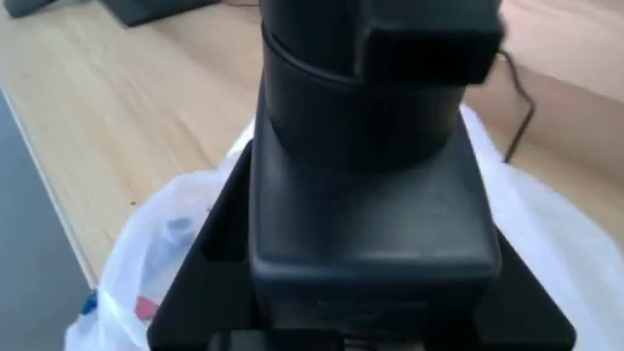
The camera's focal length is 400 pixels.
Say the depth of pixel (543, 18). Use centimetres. 45.7 centimetres
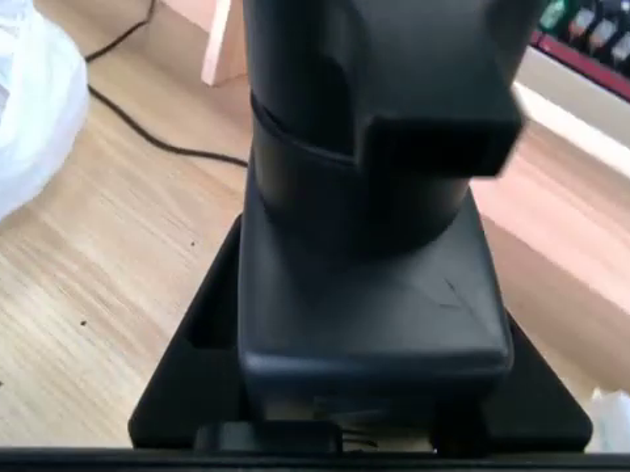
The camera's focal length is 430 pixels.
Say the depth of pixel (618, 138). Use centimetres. 33.3 centimetres
